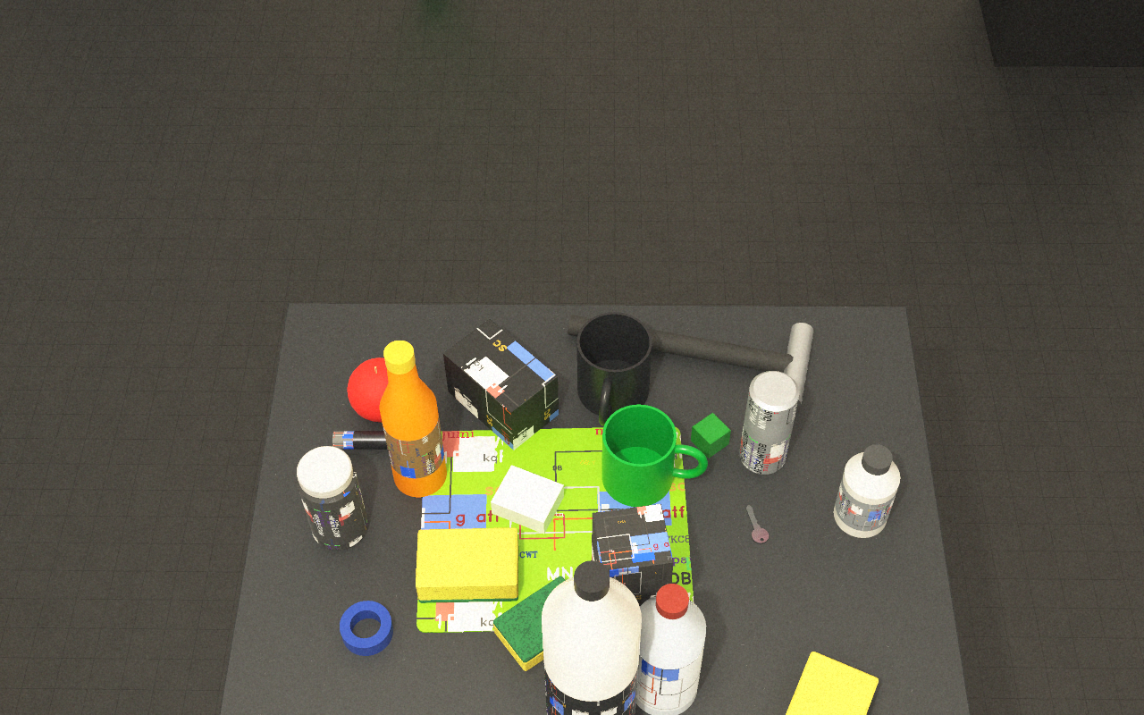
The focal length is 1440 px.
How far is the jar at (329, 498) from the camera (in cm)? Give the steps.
Physical size ≈ 6.0 cm
Edge pixels: (303, 506), (359, 489)
Size in pixels = sqrt((359 - 303)^2 + (506 - 489)^2) = 59 px
Distance = focal length * physical size / size in pixels = 1440 * 6.0 / 59 = 146.4 cm
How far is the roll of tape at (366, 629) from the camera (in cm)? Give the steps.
Physical size ≈ 5.8 cm
Edge pixels: (357, 602), (374, 653)
Size in pixels = sqrt((374 - 357)^2 + (653 - 602)^2) = 54 px
Distance = focal length * physical size / size in pixels = 1440 * 5.8 / 54 = 154.7 cm
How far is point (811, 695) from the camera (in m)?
1.421
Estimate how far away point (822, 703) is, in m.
1.416
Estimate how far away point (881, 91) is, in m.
3.177
